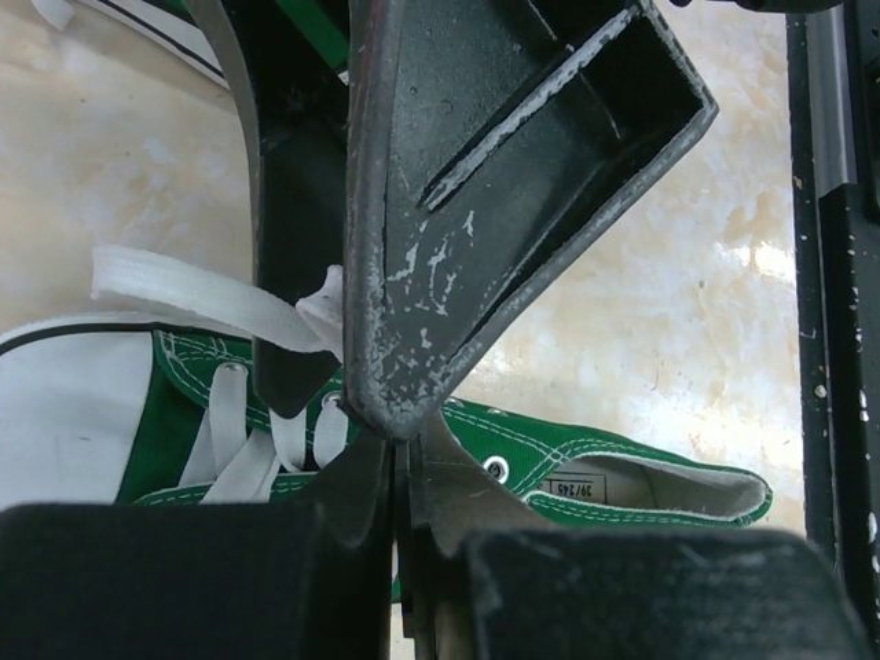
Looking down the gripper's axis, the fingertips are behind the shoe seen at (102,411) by 1 centimeter.
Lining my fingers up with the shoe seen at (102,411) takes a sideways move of 9 centimeters to the left.
